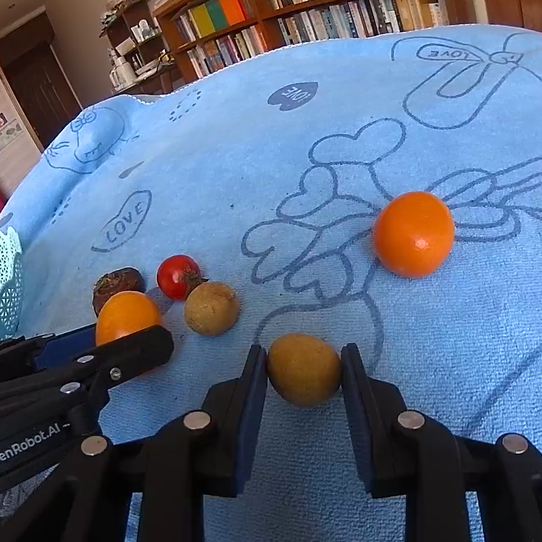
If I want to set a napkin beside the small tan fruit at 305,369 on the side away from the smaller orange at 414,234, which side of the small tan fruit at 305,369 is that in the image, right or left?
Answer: left
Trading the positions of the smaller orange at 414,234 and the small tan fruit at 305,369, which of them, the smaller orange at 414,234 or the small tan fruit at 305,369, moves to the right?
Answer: the small tan fruit
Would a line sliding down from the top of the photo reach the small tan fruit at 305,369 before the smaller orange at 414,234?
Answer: no
